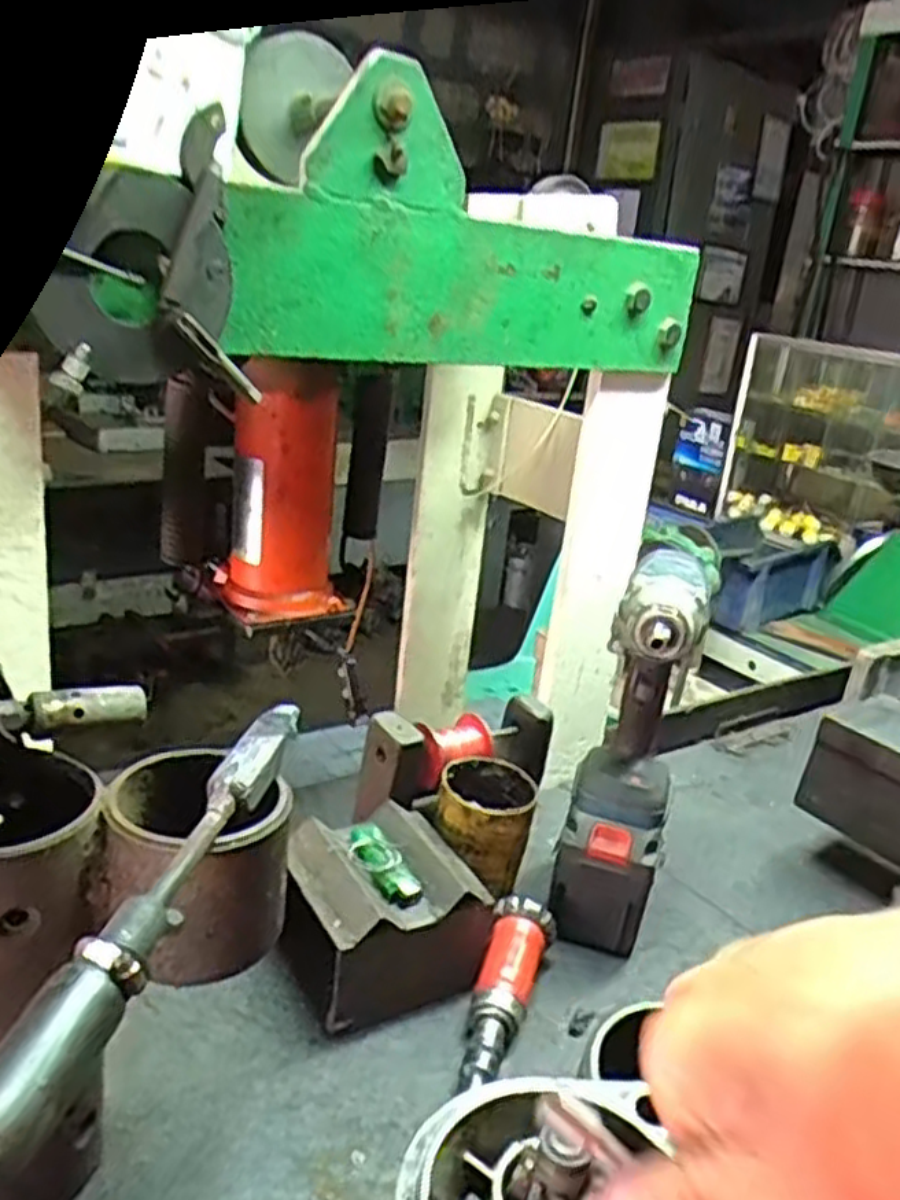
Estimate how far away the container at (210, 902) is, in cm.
45.6
